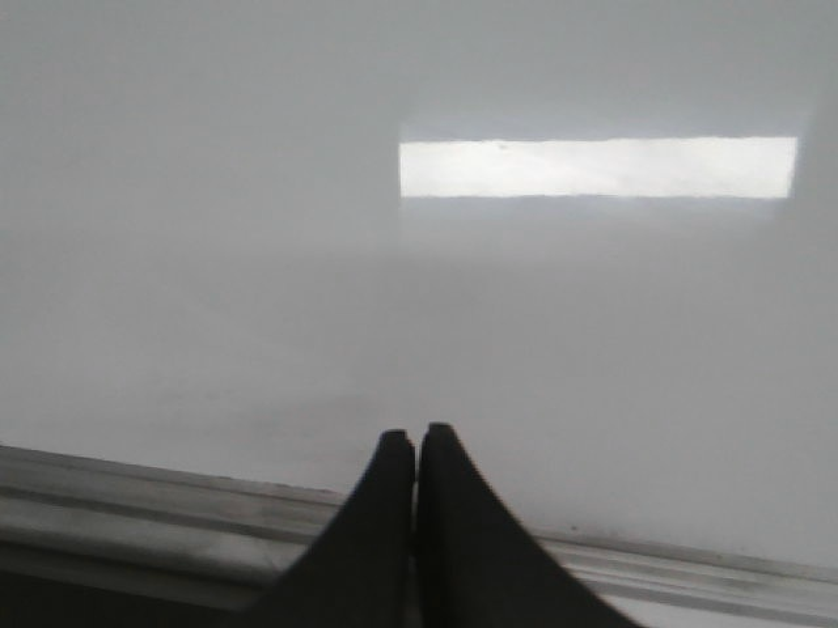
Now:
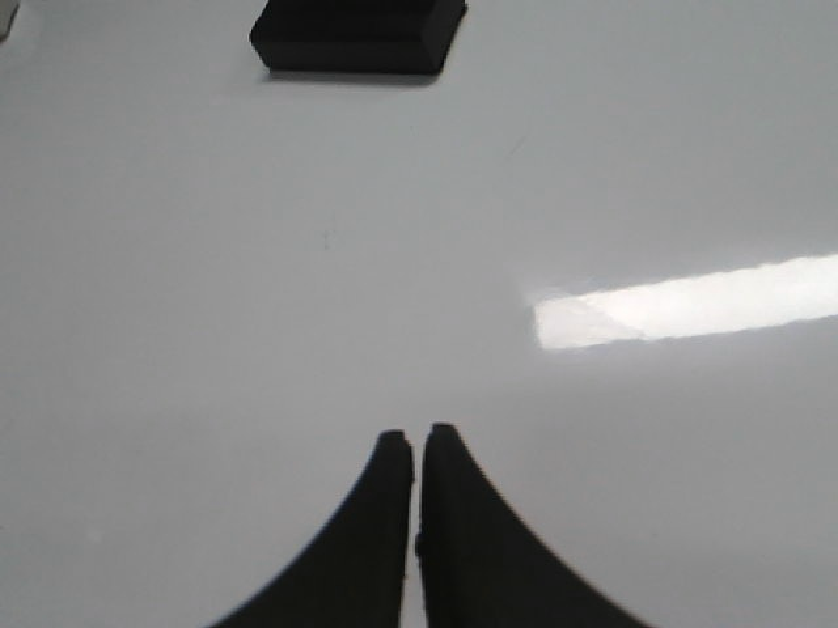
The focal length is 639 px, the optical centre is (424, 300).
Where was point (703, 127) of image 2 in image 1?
out of view
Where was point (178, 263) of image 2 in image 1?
out of view
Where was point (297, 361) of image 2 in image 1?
out of view
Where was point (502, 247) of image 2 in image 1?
out of view
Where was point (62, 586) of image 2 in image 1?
out of view
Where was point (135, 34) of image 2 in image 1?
out of view
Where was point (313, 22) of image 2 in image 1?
out of view
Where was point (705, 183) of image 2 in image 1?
out of view
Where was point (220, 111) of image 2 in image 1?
out of view
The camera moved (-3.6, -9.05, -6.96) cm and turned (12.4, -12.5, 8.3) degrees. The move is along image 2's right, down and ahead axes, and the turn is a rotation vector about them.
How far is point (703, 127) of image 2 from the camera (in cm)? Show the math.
Match in image 1: out of view, so can't triangulate
Estimated depth ≈ 30.1 cm
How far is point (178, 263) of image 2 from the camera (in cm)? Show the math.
Match in image 1: out of view, so can't triangulate
Estimated depth ≈ 37.8 cm
